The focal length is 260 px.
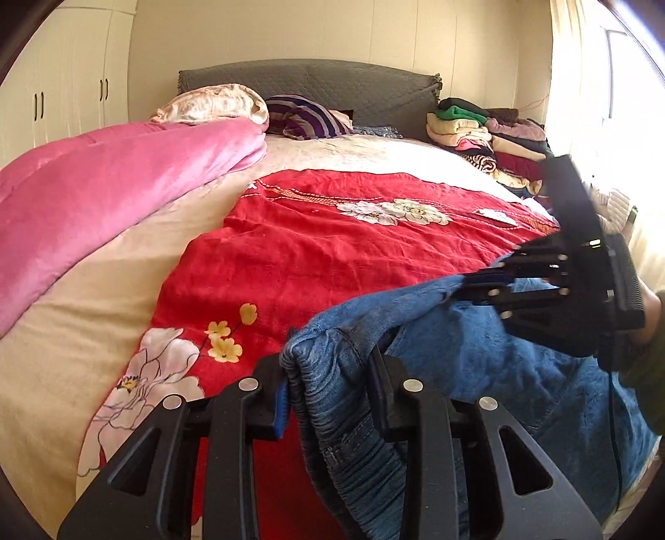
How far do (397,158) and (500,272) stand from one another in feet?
2.86

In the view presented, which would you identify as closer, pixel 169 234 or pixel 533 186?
pixel 169 234

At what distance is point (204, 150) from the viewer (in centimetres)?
50.7

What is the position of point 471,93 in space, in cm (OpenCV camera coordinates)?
(130.3, -168.0, 166.3)

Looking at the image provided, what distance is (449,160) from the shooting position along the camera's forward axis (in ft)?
3.38

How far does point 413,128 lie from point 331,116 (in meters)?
0.79

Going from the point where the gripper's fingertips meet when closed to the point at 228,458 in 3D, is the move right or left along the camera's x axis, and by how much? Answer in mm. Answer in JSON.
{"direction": "left", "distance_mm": 24}

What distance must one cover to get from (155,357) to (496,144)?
1969mm

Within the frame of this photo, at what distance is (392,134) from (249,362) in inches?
72.50

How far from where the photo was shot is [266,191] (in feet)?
1.50

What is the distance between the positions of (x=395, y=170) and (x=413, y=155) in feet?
1.20

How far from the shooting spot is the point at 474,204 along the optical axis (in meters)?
0.53

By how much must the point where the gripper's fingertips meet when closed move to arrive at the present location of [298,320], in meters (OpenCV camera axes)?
(-0.027, 0.004, 0.079)

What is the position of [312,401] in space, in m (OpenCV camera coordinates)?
(-0.007, 0.051, 0.093)

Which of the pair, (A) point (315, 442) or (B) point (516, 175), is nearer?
(A) point (315, 442)

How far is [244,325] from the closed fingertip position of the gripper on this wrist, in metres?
0.10

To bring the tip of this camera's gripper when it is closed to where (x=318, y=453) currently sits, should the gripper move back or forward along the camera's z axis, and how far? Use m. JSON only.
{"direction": "back", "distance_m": 0.041}

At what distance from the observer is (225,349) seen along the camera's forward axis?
189mm

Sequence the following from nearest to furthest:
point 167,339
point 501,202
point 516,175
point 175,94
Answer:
point 167,339, point 501,202, point 516,175, point 175,94

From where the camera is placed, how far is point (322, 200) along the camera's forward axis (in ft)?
1.43

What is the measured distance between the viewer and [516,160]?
1.30 meters

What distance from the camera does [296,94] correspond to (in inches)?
52.37

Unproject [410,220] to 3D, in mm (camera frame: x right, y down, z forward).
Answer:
(130, -88, 400)

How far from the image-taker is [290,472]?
0.362 feet

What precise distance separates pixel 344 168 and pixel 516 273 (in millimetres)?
634

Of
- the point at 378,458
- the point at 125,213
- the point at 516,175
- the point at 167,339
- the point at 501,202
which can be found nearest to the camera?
the point at 378,458

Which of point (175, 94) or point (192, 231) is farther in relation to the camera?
point (175, 94)
